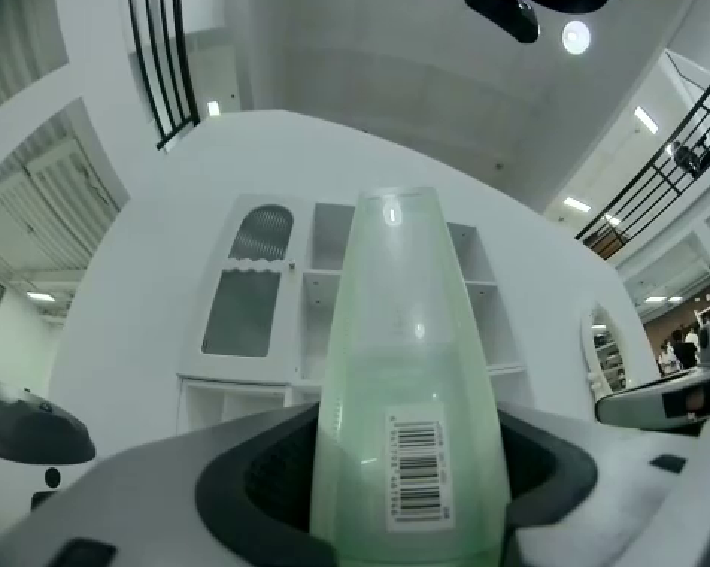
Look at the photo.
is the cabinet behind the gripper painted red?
No, the cabinet is white.
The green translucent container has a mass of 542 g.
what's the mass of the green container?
542 g
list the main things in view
green translucent container, gripper jaws, white cabinet, oval mirror, black railings, ceiling lights
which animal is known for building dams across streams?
Beavers are known for building dams across streams.
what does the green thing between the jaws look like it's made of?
It looks like translucent plastic.
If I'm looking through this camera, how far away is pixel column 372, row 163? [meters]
1.5 meters.
